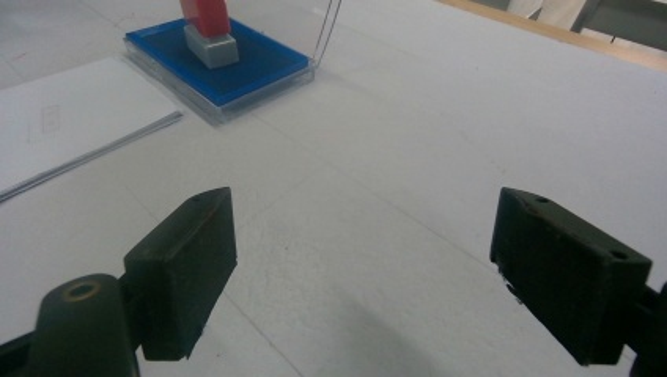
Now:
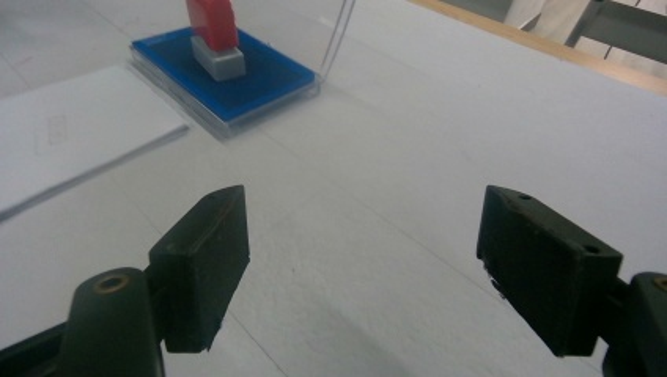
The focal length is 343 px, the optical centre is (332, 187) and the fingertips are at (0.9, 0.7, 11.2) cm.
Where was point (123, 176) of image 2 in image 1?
[116, 162]
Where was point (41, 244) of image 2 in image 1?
[33, 228]
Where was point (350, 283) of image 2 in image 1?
[345, 260]
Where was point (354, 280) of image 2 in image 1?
[350, 257]
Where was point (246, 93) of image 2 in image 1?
[239, 79]
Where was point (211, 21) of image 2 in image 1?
[202, 8]
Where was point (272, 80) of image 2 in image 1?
[266, 66]
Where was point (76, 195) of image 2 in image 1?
[68, 181]
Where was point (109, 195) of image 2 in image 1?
[101, 180]
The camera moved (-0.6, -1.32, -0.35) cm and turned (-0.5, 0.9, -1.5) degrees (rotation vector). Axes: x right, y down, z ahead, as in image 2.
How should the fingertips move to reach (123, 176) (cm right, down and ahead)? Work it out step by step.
Same point in image 1: (116, 162)
Lens distortion: small
Without the rotation = (116, 162) rotated by (0.5, -0.9, 1.5) degrees = (109, 153)
Disparity in y = 153 - 176 = -23 px
Pixels from centre = 153 - 187 = -34 px
Depth = (focal length * move down - pixels from centre * move ahead) / disparity = (343 * (-1.32) - (-34) * (-0.35)) / (-23) = (-452.76 - 11.9) / (-23) = -464.66 / (-23) = 20.2 cm
Right of the camera = (x - centre x) * depth / focal length = (123 - 332) * 20.2 / 343 = -12.3 cm
Down from the camera = (y - centre y) * depth / focal length = (176 - 187) * 20.2 / 343 = -0.6 cm
Offset = (right, down, depth) - fingertips = (-12.3, -0.6, 20.2) - (0.9, 0.7, 11.2) = (-13.2, -1.3, 9.0) cm
If I closed now, would that point be between the fingertips? no
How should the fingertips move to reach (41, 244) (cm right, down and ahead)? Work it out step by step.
Same point in image 1: (33, 228)
Lens distortion: small
Without the rotation = (33, 228) rotated by (0.5, -0.9, 1.5) degrees = (23, 218)
Disparity in y = 218 - 244 = -26 px
Pixels from centre = 218 - 187 = 31 px
Depth = (focal length * move down - pixels from centre * move ahead) / disparity = (343 * (-1.32) - 31 * (-0.35)) / (-26) = (-452.76 - (-10.85)) / (-26) = -441.91 / (-26) = 17.0 cm
Right of the camera ~ -14.6 cm
Down from the camera ~ 2.8 cm
Offset = (right, down, depth) - fingertips = (-14.6, 2.8, 17.0) - (0.9, 0.7, 11.2) = (-15.5, 2.1, 5.8) cm
If I closed now, would that point be between the fingertips? no
